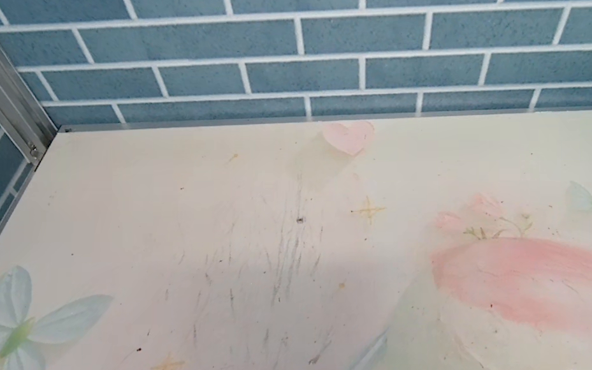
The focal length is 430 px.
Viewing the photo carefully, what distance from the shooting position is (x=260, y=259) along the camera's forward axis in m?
0.354

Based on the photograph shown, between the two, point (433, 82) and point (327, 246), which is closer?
point (327, 246)

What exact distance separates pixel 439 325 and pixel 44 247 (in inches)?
13.37

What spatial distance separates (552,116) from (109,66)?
45.1 cm

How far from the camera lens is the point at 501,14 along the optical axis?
389 mm

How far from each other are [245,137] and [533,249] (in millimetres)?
287

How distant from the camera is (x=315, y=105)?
48.1cm

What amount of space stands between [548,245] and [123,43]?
0.427 m

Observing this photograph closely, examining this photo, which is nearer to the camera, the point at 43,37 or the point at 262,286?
the point at 262,286

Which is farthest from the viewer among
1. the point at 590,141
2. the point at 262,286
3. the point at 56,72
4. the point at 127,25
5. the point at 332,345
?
the point at 56,72

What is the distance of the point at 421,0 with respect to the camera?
1.277 feet

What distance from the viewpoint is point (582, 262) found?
0.307 metres

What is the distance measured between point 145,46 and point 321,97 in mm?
179

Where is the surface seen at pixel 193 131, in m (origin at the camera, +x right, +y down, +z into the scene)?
(-0.103, -0.047, 0.465)

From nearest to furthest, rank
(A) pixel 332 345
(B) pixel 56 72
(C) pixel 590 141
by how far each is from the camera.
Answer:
(A) pixel 332 345, (C) pixel 590 141, (B) pixel 56 72

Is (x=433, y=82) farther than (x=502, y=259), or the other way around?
(x=433, y=82)

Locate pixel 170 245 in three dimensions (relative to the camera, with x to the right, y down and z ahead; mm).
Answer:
(-105, 51, 378)

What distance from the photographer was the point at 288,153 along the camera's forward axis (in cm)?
42.7

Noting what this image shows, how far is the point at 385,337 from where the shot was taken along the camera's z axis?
0.294 m

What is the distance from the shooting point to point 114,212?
1.345ft

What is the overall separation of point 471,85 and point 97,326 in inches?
15.87

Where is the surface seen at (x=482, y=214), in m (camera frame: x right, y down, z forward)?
(0.161, 0.026, 0.351)

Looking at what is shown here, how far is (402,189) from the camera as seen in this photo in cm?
37.9
